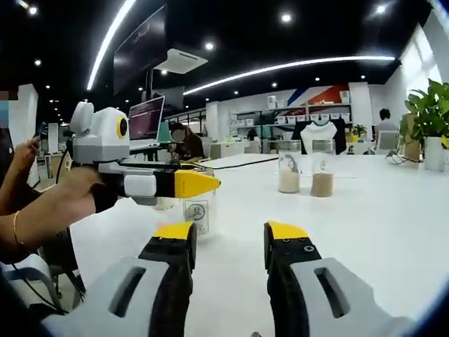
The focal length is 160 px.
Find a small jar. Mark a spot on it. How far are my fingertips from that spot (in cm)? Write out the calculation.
Where the fingertips would meet: pixel (244, 217), depth ≈ 12.8 cm
Small jar: pixel (289, 148), depth ≈ 34.7 cm
Ahead = object depth − fingertip depth = 34.7 − 12.8 = 21.9 cm
Right of the fingertips ≈ 12.0 cm
Down from the fingertips ≈ -5.9 cm
Straight-line distance = √(ahead² + right² + down²) = √(21.9² + 12.0² + (-5.9)²) = 25.7 cm
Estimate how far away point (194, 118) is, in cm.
577.1
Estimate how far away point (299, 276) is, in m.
0.047
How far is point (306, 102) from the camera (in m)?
4.764
